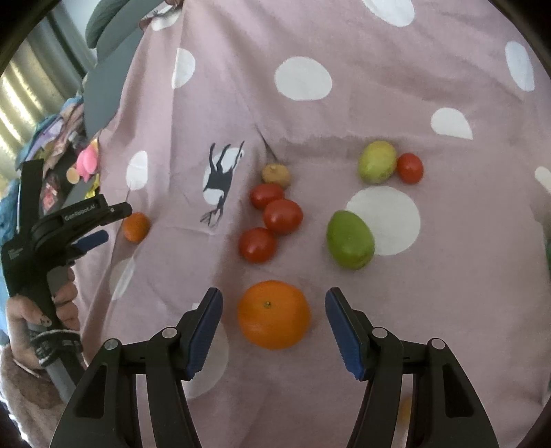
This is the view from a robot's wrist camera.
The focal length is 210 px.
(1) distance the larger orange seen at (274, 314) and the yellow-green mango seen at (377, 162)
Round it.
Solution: approximately 15 cm
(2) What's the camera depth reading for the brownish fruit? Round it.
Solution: approximately 19 cm
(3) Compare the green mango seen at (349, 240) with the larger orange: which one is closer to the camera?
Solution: the larger orange
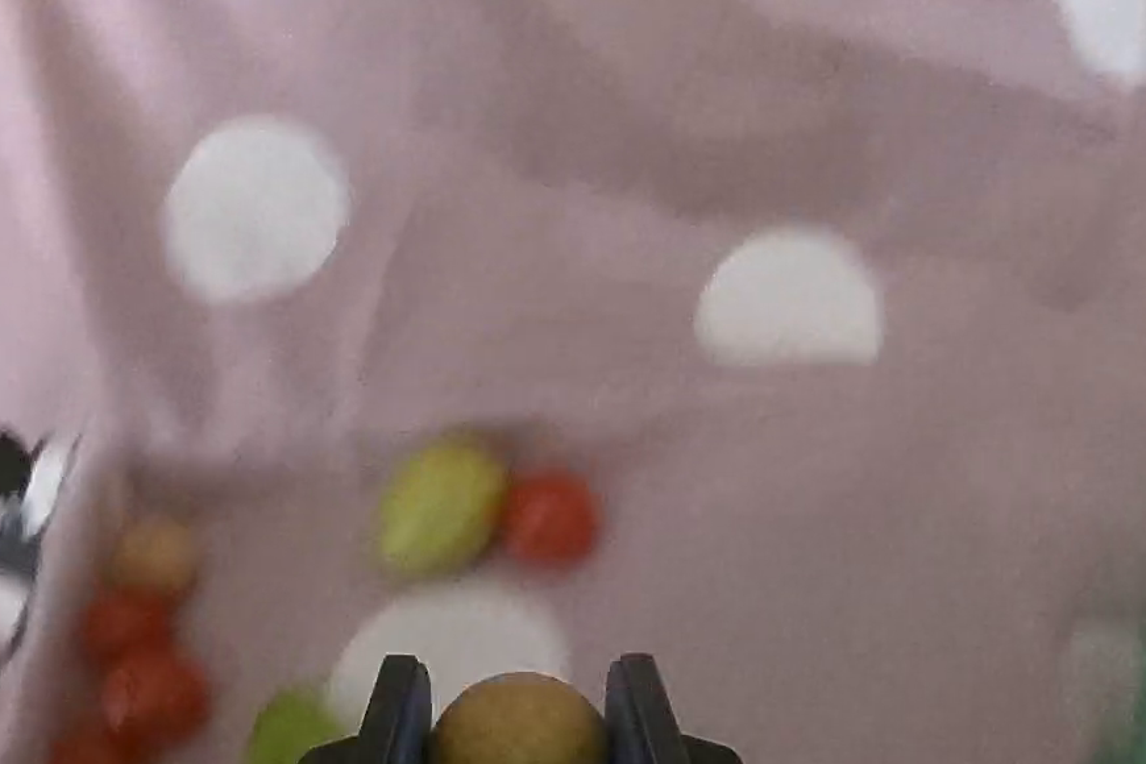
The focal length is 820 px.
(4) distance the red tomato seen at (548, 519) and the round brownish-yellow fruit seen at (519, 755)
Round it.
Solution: approximately 13 cm
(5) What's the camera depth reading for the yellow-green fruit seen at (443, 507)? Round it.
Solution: approximately 23 cm
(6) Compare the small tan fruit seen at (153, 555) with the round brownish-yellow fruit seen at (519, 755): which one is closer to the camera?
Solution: the round brownish-yellow fruit
